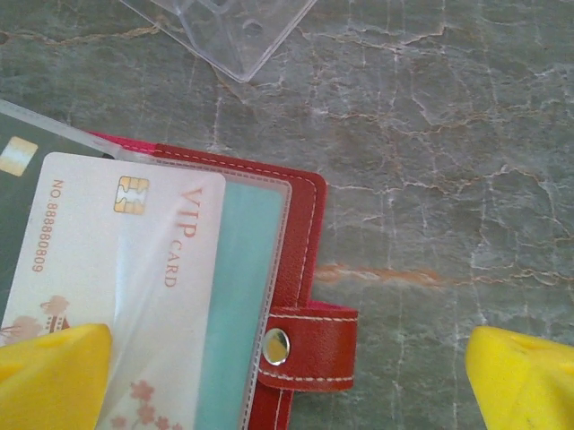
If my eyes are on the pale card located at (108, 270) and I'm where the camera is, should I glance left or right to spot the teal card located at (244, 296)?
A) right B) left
A
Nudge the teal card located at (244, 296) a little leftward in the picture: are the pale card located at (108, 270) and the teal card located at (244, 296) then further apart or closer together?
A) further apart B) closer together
B
